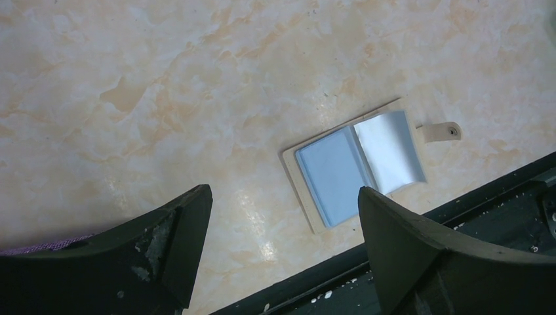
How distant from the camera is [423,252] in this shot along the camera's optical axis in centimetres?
7.9

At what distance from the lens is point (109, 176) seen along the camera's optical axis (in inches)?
10.76

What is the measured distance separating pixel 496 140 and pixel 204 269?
39.1cm

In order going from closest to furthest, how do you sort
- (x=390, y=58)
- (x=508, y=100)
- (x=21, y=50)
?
(x=21, y=50) → (x=390, y=58) → (x=508, y=100)

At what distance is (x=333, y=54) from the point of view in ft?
1.013

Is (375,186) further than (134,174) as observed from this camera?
Yes

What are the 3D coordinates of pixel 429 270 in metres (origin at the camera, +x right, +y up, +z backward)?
(0.040, -0.031, -0.076)

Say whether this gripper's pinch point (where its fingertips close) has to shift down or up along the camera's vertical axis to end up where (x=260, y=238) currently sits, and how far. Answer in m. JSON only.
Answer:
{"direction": "down", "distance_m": 0.069}

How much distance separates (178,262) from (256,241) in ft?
0.689

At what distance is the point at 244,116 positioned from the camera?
0.295 m

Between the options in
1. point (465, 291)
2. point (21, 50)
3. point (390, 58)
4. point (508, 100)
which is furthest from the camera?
point (508, 100)

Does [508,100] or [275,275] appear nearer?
[275,275]

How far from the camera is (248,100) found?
11.59 inches

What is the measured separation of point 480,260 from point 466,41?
37.6 cm

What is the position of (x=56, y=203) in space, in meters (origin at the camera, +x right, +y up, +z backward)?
(-0.214, -0.043, -0.265)

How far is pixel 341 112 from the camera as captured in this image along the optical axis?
0.316 metres

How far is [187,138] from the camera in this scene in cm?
28.5

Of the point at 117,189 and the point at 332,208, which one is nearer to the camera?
the point at 117,189

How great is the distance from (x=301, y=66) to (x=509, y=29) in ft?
0.908

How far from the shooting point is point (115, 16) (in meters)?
0.263

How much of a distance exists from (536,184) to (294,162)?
344mm

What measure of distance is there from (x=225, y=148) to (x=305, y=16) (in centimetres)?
16.3

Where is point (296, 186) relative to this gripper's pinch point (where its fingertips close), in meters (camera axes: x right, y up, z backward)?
(0.015, -0.012, -0.161)

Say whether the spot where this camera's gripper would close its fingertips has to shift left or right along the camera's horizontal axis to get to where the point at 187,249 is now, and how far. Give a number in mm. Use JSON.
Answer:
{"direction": "left", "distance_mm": 39}

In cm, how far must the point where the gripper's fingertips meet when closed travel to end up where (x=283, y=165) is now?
15.9

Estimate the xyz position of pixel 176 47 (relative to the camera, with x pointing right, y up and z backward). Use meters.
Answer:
(-0.104, 0.108, -0.276)

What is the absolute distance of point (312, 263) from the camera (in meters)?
0.324
